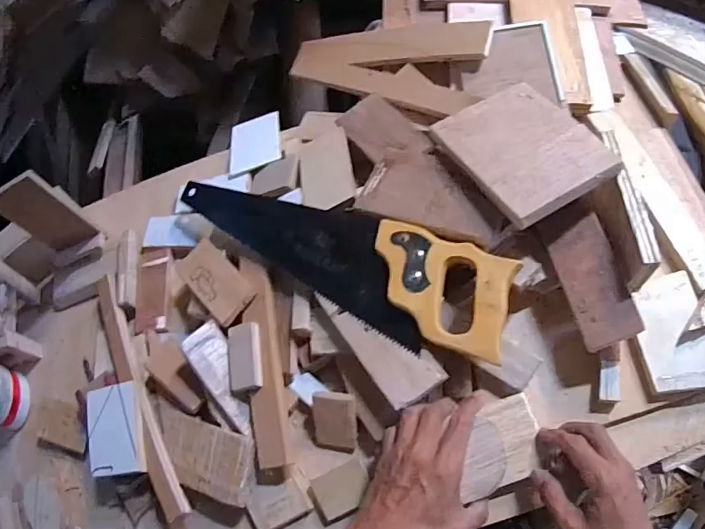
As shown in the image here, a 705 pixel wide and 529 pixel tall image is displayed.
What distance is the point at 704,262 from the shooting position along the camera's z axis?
0.452m

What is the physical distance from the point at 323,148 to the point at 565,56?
1.101 ft

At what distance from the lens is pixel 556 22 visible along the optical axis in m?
0.613

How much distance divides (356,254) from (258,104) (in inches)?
27.79

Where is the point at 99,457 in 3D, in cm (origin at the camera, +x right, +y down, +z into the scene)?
(-28.6, 19.3, 47.6)

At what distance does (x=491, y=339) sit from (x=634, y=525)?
202mm

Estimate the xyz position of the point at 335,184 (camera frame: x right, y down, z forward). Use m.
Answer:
(-0.020, -0.084, 0.540)

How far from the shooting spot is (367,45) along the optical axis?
680mm

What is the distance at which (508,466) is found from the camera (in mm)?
415

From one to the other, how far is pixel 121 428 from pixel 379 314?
29.7cm

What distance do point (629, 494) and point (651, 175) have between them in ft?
1.196

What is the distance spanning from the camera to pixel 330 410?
1.530 feet

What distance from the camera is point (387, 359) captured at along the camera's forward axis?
453 millimetres

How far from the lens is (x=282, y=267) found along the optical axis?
52.6cm

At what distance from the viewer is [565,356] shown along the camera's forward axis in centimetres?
46.1

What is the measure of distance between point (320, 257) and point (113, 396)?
0.882 feet

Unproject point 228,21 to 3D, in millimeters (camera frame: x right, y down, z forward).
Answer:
(-248, -428, 835)

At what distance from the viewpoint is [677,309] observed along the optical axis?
1.464 ft
